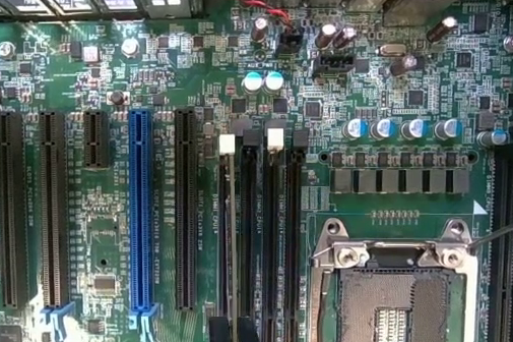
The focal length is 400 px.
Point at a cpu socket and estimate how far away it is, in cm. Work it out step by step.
Position in the image: (391, 316)
Edge pixels: (311, 311), (476, 312)
Size in the image = √((476 − 311)² + (312 − 311)²) = 165 px
Actual size ≈ 7.6 cm
Distance from the camera = focal length × actual size / size in the image = 400 × 7.6 / 165 = 18.4 cm
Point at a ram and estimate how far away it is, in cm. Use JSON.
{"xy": [227, 264], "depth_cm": 18.6}
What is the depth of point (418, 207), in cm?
18.1
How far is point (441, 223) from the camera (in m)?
0.18
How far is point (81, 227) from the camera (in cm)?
18.9
